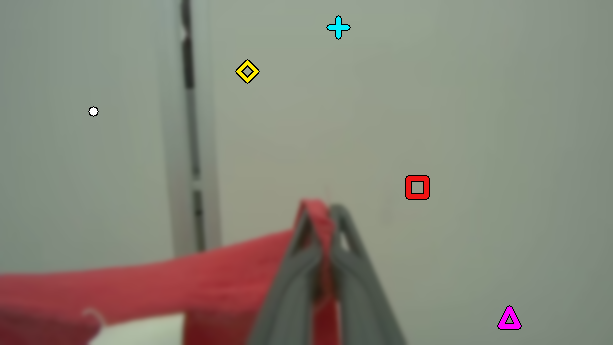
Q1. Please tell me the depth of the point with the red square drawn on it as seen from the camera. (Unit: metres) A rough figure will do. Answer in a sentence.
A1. The distance between the lens and the point with the red square drawn on it is 0.48m.

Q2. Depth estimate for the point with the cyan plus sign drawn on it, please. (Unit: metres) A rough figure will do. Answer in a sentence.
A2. The point with the cyan plus sign drawn on it lies at roughly 0.47m from the camera.

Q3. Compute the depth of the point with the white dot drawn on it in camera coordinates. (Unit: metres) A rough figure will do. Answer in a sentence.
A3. The distance from the camera to the point with the white dot drawn on it comes out to 0.51m.

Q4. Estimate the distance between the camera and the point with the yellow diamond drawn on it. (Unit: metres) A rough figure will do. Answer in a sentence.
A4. Seen from the camera, the point with the yellow diamond drawn on it lies at a depth of 0.48m.

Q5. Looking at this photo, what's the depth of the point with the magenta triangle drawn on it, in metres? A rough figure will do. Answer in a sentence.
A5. In camera coordinates, the point with the magenta triangle drawn on it has a depth of 0.48m.

